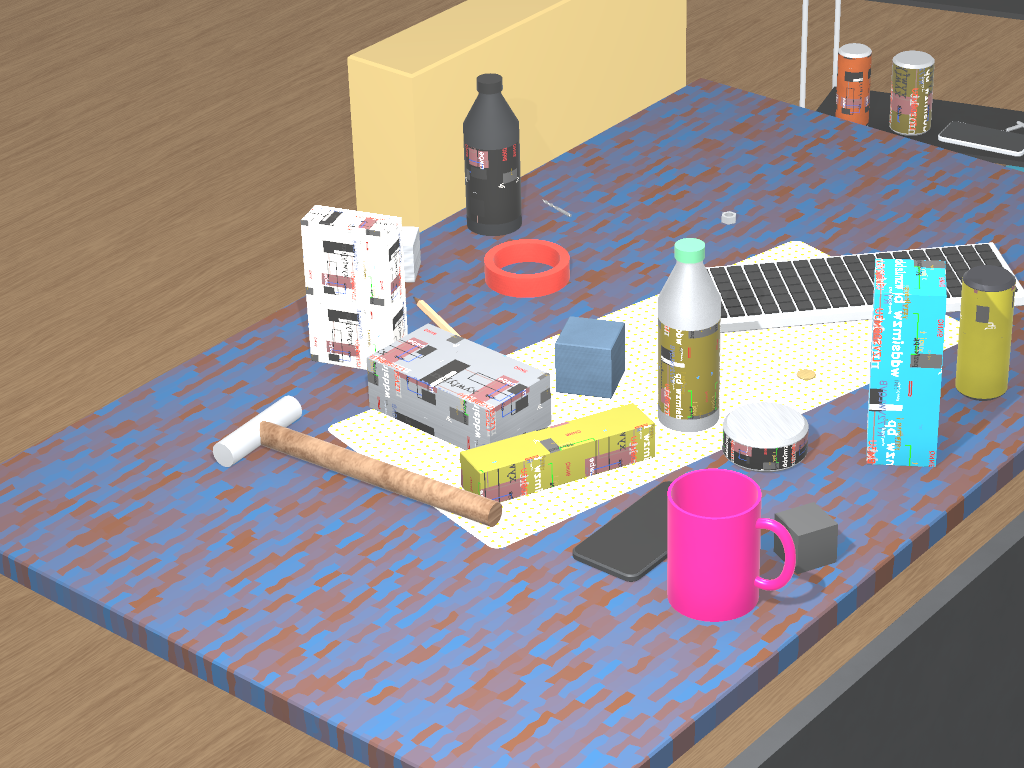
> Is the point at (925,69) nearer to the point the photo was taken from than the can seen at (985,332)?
no
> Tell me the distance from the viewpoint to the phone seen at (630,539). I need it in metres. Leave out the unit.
2.44
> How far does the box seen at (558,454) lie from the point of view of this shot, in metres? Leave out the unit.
2.52
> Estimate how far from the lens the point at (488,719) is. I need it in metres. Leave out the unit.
2.22
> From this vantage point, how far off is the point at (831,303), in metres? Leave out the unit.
2.81
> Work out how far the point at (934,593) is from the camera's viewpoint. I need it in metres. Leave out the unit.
2.13
